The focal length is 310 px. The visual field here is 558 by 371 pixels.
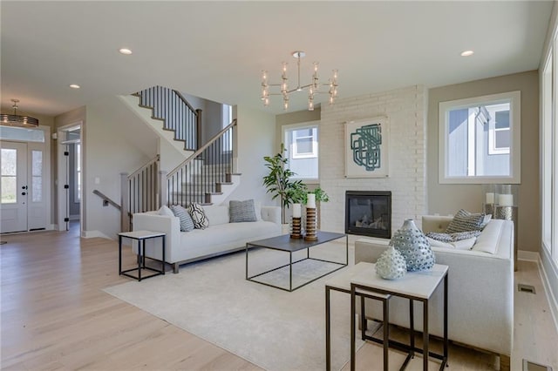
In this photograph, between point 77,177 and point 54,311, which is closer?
point 54,311

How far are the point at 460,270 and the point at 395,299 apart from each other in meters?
0.47

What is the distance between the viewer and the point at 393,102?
5457 millimetres

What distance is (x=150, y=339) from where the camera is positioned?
7.55 ft

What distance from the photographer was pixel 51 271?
404 centimetres

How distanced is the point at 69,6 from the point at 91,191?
4633 millimetres

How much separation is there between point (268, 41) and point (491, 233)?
2.83 m

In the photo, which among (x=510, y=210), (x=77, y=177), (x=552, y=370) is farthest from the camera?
(x=77, y=177)

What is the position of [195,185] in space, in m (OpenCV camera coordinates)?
(-1.85, -0.01, 6.99)

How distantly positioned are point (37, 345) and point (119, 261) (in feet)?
5.50

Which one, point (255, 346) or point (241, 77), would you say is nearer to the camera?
point (255, 346)

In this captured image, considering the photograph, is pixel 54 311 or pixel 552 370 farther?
pixel 54 311

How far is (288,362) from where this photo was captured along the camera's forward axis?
2.00 metres

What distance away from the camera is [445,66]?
14.3 ft

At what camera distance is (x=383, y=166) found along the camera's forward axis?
557 cm

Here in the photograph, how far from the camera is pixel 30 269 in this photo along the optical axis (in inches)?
162

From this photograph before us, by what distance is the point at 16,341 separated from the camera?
7.43ft

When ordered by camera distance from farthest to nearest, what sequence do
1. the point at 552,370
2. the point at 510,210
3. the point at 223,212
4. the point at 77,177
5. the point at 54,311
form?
the point at 77,177 > the point at 223,212 > the point at 510,210 > the point at 54,311 > the point at 552,370

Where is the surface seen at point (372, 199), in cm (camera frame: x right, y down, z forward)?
(173, 26, 580)

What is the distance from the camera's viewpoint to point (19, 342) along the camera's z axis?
2254 mm

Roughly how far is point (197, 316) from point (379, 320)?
1.48 m

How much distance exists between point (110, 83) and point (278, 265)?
3938 millimetres

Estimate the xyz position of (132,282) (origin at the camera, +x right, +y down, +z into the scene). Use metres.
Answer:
(-1.67, 1.11, 3.59)
